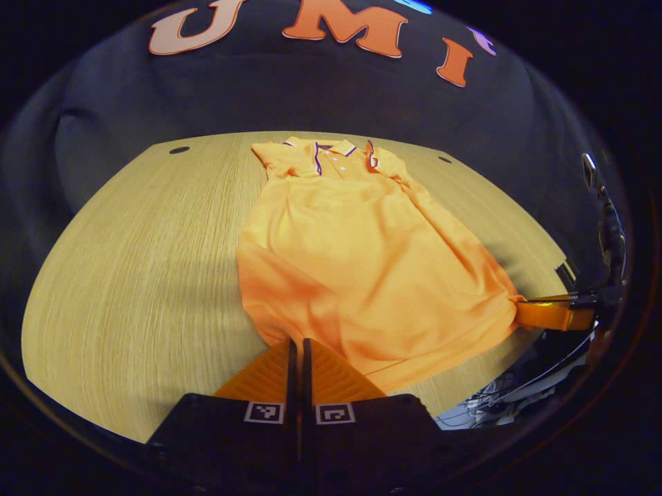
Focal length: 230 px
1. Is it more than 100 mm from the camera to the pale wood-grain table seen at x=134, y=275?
yes
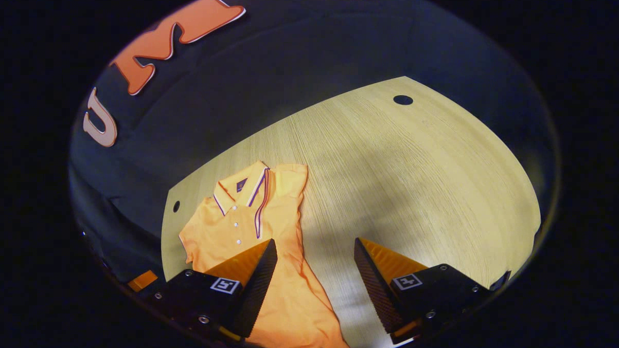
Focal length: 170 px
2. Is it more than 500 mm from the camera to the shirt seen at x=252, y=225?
no
